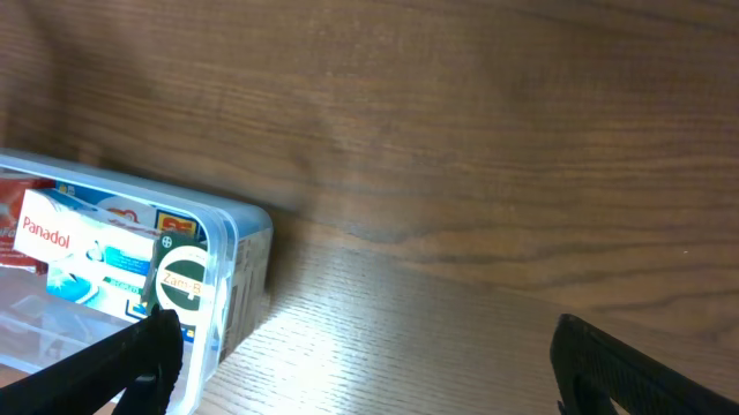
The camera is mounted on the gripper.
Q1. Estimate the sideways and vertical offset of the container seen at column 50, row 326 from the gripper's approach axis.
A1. 0.275 metres to the left, then 0.158 metres down

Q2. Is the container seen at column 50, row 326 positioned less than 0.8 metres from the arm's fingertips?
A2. yep

